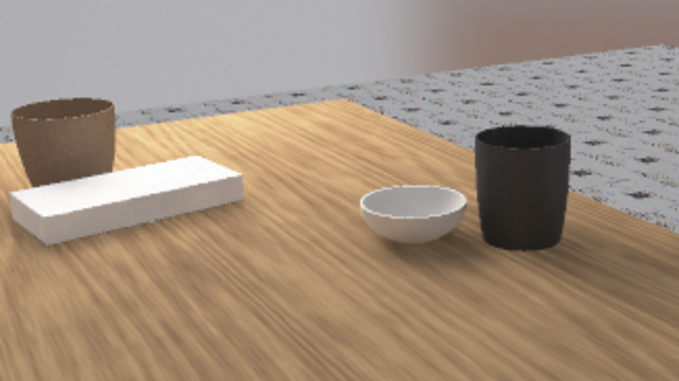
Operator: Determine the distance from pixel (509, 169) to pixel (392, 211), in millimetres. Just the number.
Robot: 134
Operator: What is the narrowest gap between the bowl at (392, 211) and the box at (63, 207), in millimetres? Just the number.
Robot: 153
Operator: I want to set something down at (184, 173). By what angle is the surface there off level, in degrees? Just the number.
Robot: 0
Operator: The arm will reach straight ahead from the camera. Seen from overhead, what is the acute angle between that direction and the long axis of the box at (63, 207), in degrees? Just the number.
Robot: 56
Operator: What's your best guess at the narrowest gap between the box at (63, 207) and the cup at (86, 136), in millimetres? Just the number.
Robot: 20
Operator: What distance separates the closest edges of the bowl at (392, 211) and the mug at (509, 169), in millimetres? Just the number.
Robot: 9
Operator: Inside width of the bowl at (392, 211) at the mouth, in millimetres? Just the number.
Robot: 85
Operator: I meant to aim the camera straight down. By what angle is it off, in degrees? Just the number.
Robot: 73
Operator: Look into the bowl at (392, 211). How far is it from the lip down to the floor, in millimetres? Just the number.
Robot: 29
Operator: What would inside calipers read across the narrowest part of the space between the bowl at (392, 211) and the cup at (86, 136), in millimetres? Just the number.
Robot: 293
